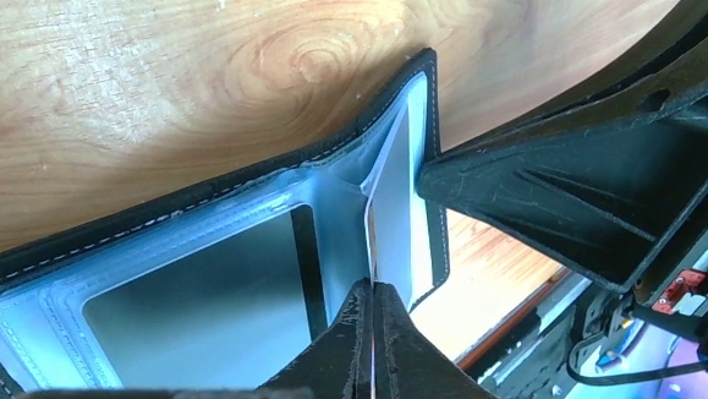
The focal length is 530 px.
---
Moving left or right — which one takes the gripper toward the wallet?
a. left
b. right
a. left

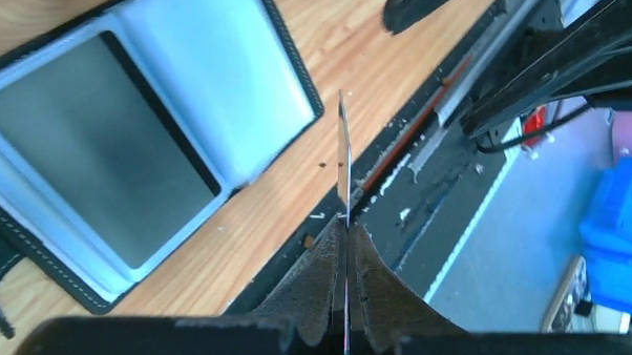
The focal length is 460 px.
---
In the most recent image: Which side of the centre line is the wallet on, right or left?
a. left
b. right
a. left

